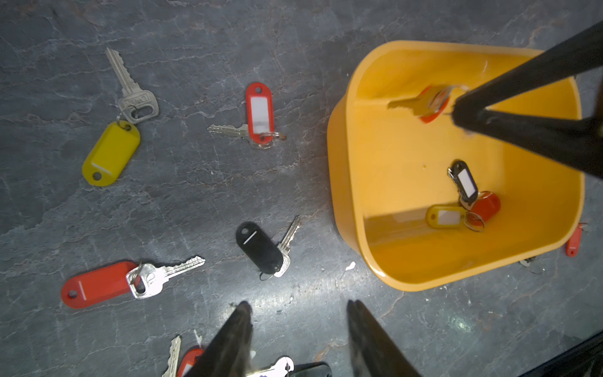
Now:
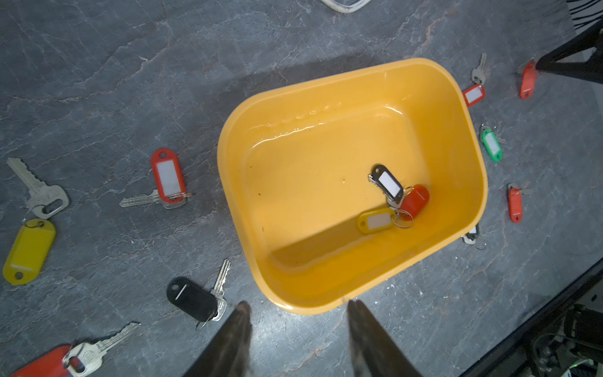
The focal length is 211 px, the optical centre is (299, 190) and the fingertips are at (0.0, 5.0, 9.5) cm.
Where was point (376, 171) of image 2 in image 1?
[457, 167]
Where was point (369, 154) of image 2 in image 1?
[453, 147]
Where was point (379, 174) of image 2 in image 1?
[459, 170]
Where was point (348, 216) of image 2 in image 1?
[420, 205]
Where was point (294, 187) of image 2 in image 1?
[377, 160]
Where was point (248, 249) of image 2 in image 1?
[345, 205]
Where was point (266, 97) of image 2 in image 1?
[401, 48]
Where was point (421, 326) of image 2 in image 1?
[463, 335]
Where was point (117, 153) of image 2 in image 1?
[214, 75]
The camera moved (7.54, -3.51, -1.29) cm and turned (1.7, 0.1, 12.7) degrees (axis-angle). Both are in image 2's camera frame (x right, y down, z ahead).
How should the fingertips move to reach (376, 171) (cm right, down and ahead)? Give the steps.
Same point in image 1: (457, 167)
Lens distortion: small
With the camera's turn undone = (457, 167) rotated by (-1.7, -0.1, -12.7) degrees = (447, 139)
Disparity in x = 447 - 376 = 71 px
Pixels from centre = 447 - 299 = 148 px
Depth = (focal length * move right - pixels from centre * move ahead) / disparity = (211 * 7.54 - 148 * (-1.29)) / 71 = (1590.94 - (-190.92)) / 71 = 1781.86 / 71 = 25.1 cm
Right of the camera: about 9.2 cm
Down from the camera: about -2.0 cm
Offset = (right, down, depth) - fingertips = (9.2, -2.0, 25.1) - (0.0, 5.0, 9.5) = (9.2, -7.0, 15.6) cm
Is that point where the fingertips would close? no
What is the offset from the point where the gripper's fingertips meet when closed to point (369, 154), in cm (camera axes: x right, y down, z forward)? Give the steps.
Same point in image 1: (453, 147)
Lens distortion: small
With the camera's turn undone = (453, 147) rotated by (-1.7, -0.1, -12.7) degrees = (439, 121)
Disparity in x = 439 - 369 = 70 px
Pixels from centre = 439 - 299 = 140 px
Depth = (focal length * move right - pixels from centre * move ahead) / disparity = (211 * 7.54 - 140 * (-1.29)) / 70 = (1590.94 - (-180.6)) / 70 = 1771.54 / 70 = 25.3 cm
Right of the camera: about 8.4 cm
Down from the camera: about -4.0 cm
Offset = (right, down, depth) - fingertips = (8.4, -4.0, 25.3) - (0.0, 5.0, 9.5) = (8.4, -9.0, 15.8) cm
Is that point where the fingertips would close? no
